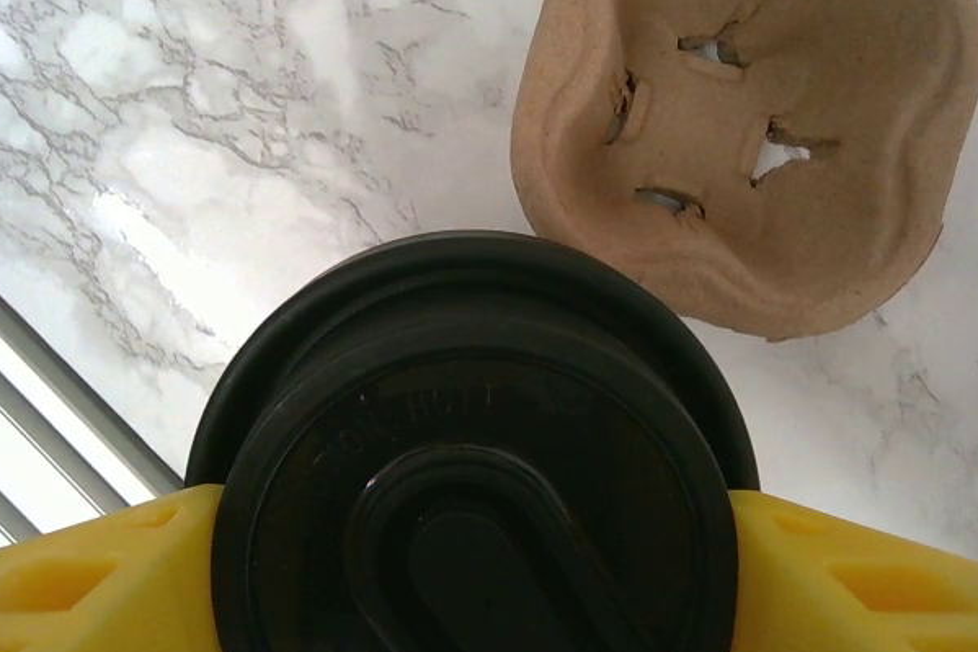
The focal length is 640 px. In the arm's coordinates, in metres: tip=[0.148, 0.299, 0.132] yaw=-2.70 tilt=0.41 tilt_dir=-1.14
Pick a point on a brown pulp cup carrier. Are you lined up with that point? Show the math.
Brown pulp cup carrier: pixel (750, 125)
Spot straight below the gripper: (474, 524)
Error right in the image ≈ 0.082 m
Error up in the image ≈ 0.078 m
Image right, in the arm's axes = (cos(yaw), sin(yaw)) = (cos(-2.70), sin(-2.70)) = (-0.904, -0.427)
Image up, in the arm's axes = (-sin(yaw), cos(yaw)) = (0.427, -0.904)
Move = error right × image right + error up × image up = 0.082 × (-0.904, -0.427) + 0.078 × (0.427, -0.904) = (-0.041, -0.106) m
New position = tip + move = (0.148, 0.299) + (-0.041, -0.106) = (0.107, 0.193) m
Length of the move = √((-0.041)² + (-0.106)²) = 0.114 m
Lined up (within 0.02 m)? 0.114 ≥ 0.02, so no
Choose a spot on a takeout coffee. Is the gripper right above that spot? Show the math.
Takeout coffee: pixel (471, 435)
Spot straight below the gripper: (474, 524)
Error right in the image ≈ 0.000 m
Error up in the image ≈ 0.016 m
Image right, in the arm's axes = (cos(yaw), sin(yaw)) = (cos(-2.70), sin(-2.70)) = (-0.904, -0.427)
Image up, in the arm's axes = (-sin(yaw), cos(yaw)) = (0.427, -0.904)
Move = error right × image right + error up × image up = 0.000 × (-0.904, -0.427) + 0.016 × (0.427, -0.904) = (0.007, -0.014) m
New position = tip + move = (0.148, 0.299) + (0.007, -0.014) = (0.155, 0.285) m
Length of the move = √(0.007² + (-0.014)²) = 0.016 m
Lined up (within 0.02 m)? 0.016 < 0.02, so yes
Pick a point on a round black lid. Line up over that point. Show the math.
Round black lid: pixel (487, 370)
Spot straight below the gripper: (474, 524)
Error right in the image ≈ 0.002 m
Error up in the image ≈ 0.025 m
Image right, in the arm's axes = (cos(yaw), sin(yaw)) = (cos(-2.70), sin(-2.70)) = (-0.904, -0.427)
Image up, in the arm's axes = (-sin(yaw), cos(yaw)) = (0.427, -0.904)
Move = error right × image right + error up × image up = 0.002 × (-0.904, -0.427) + 0.025 × (0.427, -0.904) = (0.009, -0.023) m
New position = tip + move = (0.148, 0.299) + (0.009, -0.023) = (0.157, 0.276) m
Length of the move = √(0.009² + (-0.023)²) = 0.025 m
Lined up already (within 0.02 m)? 0.025 ≥ 0.02, so no
